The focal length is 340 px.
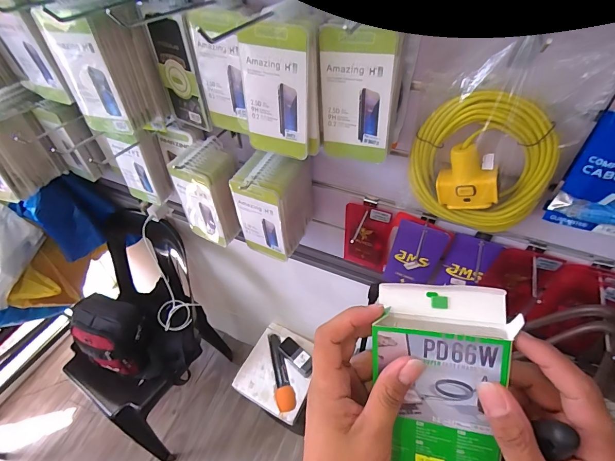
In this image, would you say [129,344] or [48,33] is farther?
[129,344]

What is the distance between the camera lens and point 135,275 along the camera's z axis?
1191mm

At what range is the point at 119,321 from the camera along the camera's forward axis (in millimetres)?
947

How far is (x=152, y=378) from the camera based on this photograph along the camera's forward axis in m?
1.037

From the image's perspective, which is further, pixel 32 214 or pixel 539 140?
pixel 32 214

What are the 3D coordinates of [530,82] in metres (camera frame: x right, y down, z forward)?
(0.233, -0.155, 0.351)

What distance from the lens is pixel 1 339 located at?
3.761ft

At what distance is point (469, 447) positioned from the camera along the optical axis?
0.247 m

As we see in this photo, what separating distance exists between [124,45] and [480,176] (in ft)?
1.674

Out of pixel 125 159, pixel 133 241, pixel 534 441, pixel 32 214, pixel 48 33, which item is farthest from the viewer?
pixel 133 241

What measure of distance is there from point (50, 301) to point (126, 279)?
0.227 metres

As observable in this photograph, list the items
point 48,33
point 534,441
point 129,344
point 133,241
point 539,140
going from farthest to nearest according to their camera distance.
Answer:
1. point 133,241
2. point 129,344
3. point 48,33
4. point 539,140
5. point 534,441

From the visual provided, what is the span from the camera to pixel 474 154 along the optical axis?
1.378 feet

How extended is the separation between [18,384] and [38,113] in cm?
124.7

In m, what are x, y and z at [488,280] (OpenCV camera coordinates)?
(0.305, 0.084, 0.568)

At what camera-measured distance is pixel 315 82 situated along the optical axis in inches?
15.97

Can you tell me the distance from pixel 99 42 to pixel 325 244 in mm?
483

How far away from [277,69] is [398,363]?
1.113 feet

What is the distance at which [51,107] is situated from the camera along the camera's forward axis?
2.155ft

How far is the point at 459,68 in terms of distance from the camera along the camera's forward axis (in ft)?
1.246

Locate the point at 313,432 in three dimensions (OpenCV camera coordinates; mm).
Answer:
(5, 147, 244)

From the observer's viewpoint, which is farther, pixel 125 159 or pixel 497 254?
pixel 125 159

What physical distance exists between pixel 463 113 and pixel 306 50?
19.7 centimetres
